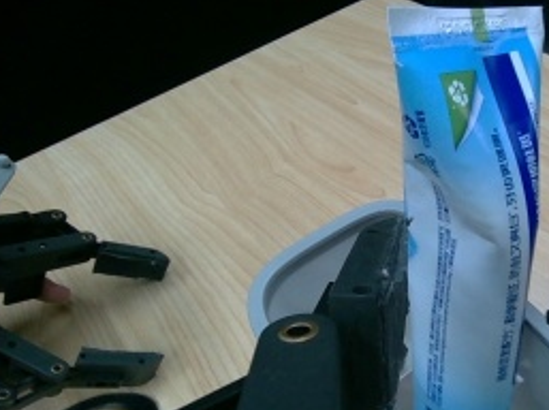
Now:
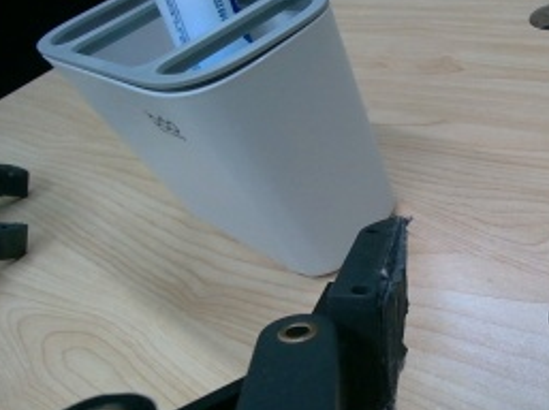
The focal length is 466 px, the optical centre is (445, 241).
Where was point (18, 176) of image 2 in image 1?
[159, 265]
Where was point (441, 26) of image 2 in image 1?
out of view
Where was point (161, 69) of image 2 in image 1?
out of view
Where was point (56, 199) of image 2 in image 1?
[190, 301]
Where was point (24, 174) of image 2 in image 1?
[165, 262]
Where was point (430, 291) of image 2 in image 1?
out of view
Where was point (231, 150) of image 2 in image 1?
out of view
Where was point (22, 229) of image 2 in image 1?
[155, 366]
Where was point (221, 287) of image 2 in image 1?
out of view
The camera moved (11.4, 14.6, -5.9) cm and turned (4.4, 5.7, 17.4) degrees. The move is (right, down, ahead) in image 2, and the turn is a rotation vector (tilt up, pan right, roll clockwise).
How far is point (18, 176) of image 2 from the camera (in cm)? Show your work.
Same point in image 1: (159, 265)
Lens distortion: small
Corrected for the turn = (159, 265) rotated by (-4.4, -5.7, -17.4) degrees = (115, 403)
Disparity in y = 403 - 176 = 227 px
Pixels from centre = 403 - 241 = 162 px
Depth = (focal length * move down - pixels from centre * move ahead) / disparity = (466 * 14.6 - 162 * (-5.9)) / 227 = (6803.6 - (-955.8)) / 227 = 7759.4 / 227 = 34.2 cm
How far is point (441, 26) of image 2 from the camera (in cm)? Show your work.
Same point in image 1: out of view, so can't triangulate
Estimated depth: about 39.7 cm
